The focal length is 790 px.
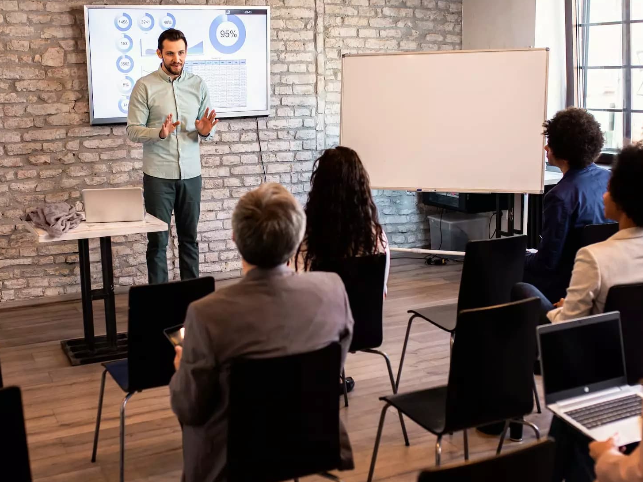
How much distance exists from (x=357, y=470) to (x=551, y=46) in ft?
14.2

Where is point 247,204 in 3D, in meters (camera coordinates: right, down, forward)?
(-0.19, -0.09, 1.98)

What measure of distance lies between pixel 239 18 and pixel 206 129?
1.39m

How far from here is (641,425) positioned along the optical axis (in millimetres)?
1700

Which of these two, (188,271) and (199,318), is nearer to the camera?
(199,318)

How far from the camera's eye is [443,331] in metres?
4.92

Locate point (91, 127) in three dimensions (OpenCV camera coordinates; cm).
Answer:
(-162, -80, 558)

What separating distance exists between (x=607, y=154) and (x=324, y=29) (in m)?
2.38

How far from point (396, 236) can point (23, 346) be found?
3363 mm

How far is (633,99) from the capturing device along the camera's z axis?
5701 millimetres

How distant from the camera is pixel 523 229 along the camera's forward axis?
6.20m

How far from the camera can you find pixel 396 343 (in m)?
4.60

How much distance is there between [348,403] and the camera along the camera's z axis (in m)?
3.77

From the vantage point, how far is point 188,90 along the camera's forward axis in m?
5.05

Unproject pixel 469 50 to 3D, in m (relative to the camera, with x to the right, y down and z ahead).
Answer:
(1.10, -1.42, 5.88)

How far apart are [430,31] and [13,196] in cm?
366

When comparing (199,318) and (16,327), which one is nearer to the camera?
(199,318)

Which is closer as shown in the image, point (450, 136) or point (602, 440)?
point (602, 440)

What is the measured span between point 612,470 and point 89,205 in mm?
3185

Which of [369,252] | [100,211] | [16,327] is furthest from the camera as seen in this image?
[16,327]

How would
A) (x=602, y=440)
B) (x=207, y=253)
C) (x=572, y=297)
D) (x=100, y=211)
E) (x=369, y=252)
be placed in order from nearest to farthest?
1. (x=602, y=440)
2. (x=572, y=297)
3. (x=369, y=252)
4. (x=100, y=211)
5. (x=207, y=253)

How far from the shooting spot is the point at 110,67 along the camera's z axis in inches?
217

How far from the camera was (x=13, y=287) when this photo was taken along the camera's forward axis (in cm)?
553
